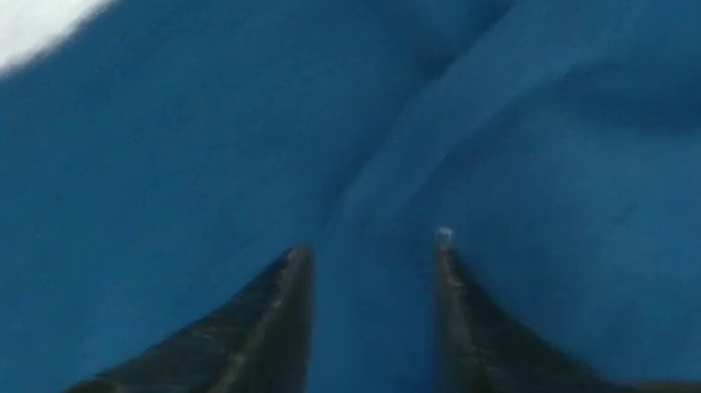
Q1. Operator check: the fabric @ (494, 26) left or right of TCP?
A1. Right.

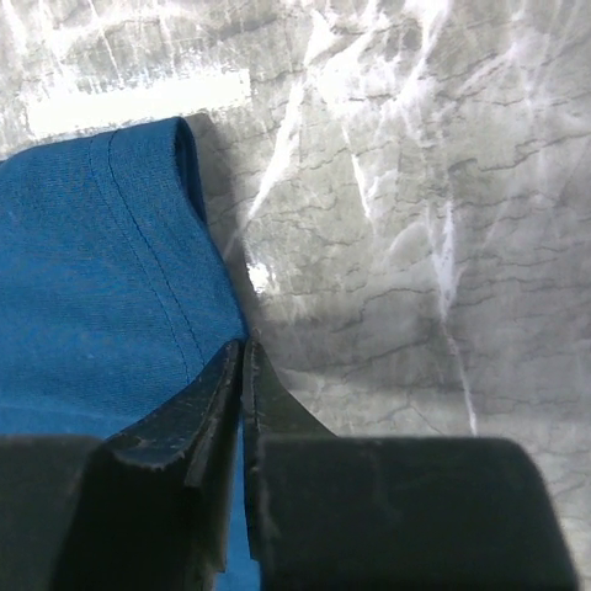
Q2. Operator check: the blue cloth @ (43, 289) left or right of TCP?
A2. Left.

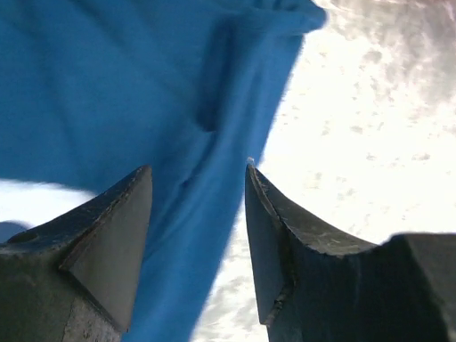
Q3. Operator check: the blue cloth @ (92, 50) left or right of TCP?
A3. Left.

